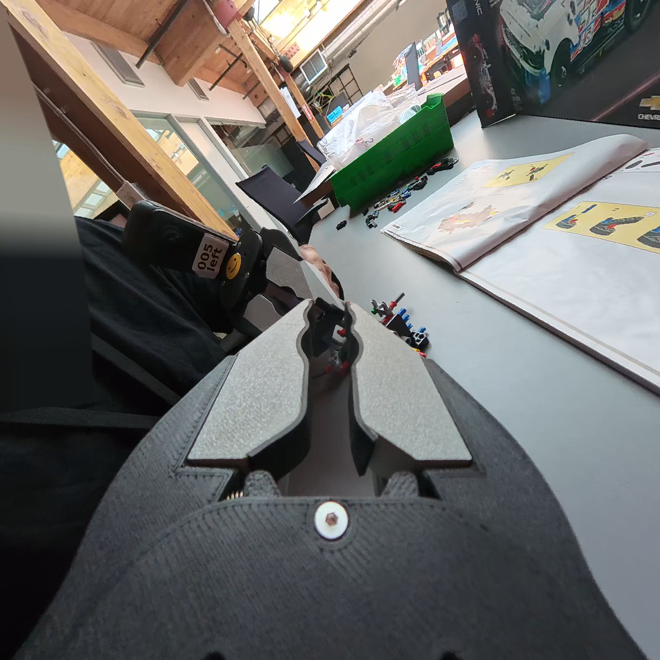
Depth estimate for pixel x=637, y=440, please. 12.6 cm
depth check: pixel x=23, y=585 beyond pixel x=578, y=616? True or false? True
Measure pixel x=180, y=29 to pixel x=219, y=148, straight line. 149.7 cm
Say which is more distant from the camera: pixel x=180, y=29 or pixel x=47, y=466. Pixel x=180, y=29
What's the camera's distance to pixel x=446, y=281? 29.4 cm
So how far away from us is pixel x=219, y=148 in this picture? 466.4 cm
